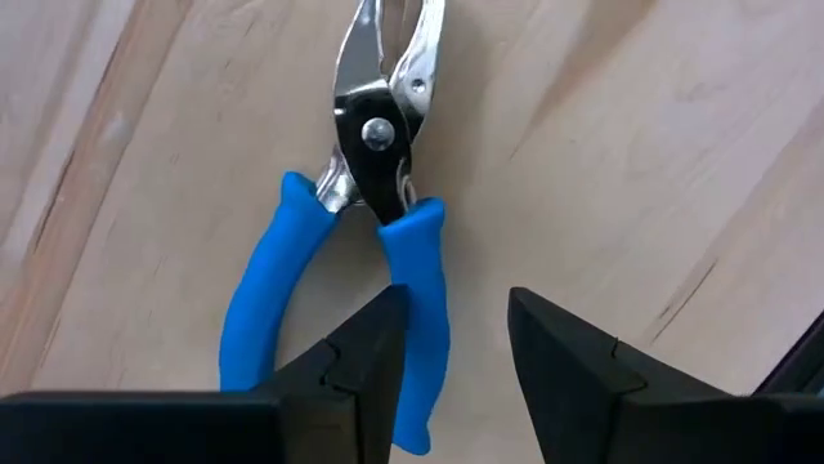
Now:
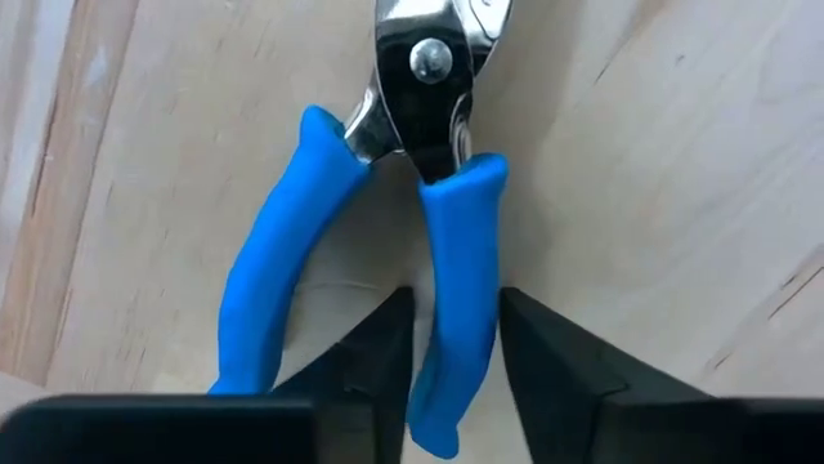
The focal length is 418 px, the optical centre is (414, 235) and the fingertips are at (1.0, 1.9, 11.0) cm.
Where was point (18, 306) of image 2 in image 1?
[10, 328]
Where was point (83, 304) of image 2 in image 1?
[72, 328]
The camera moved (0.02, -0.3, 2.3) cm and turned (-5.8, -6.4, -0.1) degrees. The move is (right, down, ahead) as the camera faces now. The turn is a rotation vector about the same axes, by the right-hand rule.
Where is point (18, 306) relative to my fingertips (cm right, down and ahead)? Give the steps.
In image 1: (10, 328)
Lens distortion: small
With the camera's turn undone = (10, 328) rotated by (5.8, 6.4, 0.1) degrees = (97, 277)
Disparity in x = 97 - 18 = 79 px
Pixels from centre = 97 - 414 = -317 px
Depth = (focal length * move right - pixels from centre * move ahead) / disparity = (418 * 0.02 - (-317) * 2.3) / 79 = (8.36 - (-729.1)) / 79 = 737.46 / 79 = 9.3 cm
Right of the camera ≈ -9.0 cm
Down from the camera ≈ 1.6 cm
Offset = (right, down, depth) - fingertips = (-9.0, 1.6, 9.3) - (1.0, 1.9, 11.0) = (-10.0, -0.3, -1.7) cm
Is that point where the fingertips would close? no
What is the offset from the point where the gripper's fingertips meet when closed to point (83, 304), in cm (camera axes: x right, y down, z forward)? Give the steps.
In image 1: (72, 328)
Lens distortion: small
With the camera's turn undone = (72, 328) rotated by (5.8, 6.4, 0.1) degrees = (148, 278)
Disparity in x = 148 - 83 = 65 px
Pixels from centre = 148 - 414 = -266 px
Depth = (focal length * move right - pixels from centre * move ahead) / disparity = (418 * 0.02 - (-266) * 2.3) / 65 = (8.36 - (-611.8)) / 65 = 620.16 / 65 = 9.5 cm
Right of the camera = (x - centre x) * depth / focal length = (83 - 414) * 9.5 / 418 = -7.5 cm
Down from the camera = (y - centre y) * depth / focal length = (304 - 235) * 9.5 / 418 = 1.6 cm
Offset = (right, down, depth) - fingertips = (-7.5, 1.6, 9.5) - (1.0, 1.9, 11.0) = (-8.5, -0.3, -1.5) cm
Is that point where the fingertips would close? no
